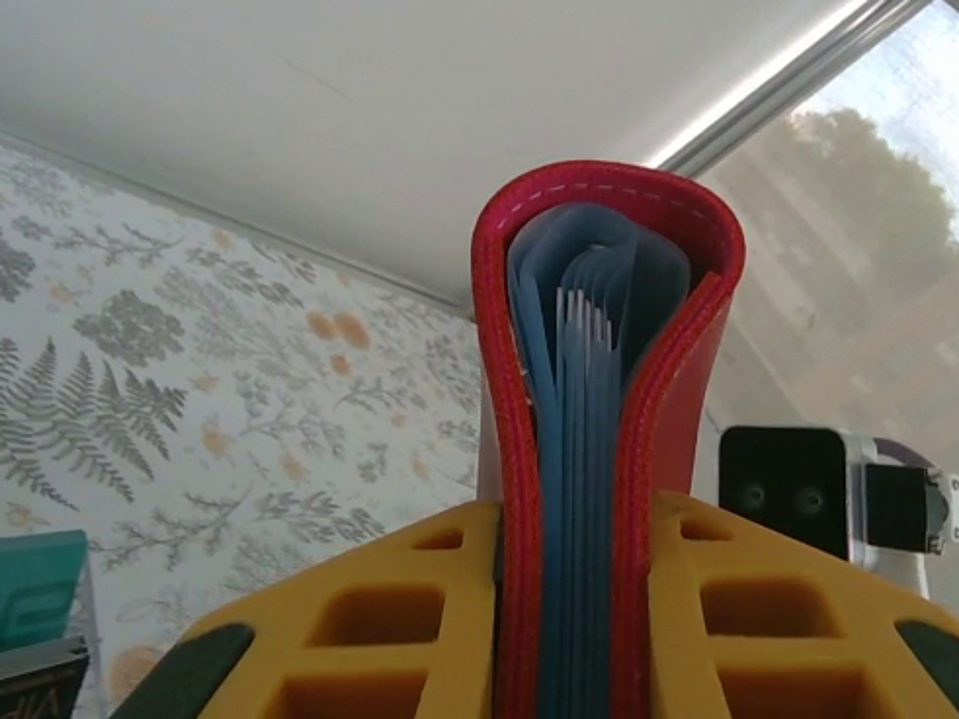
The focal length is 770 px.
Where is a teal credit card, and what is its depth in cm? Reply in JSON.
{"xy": [6, 591], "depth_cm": 25.9}
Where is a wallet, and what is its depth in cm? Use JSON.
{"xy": [606, 260], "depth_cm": 8.8}
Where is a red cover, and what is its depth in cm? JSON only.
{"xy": [667, 202], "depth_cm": 9.1}
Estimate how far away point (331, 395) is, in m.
0.590
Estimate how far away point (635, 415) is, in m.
0.074
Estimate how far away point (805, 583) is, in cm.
6.9
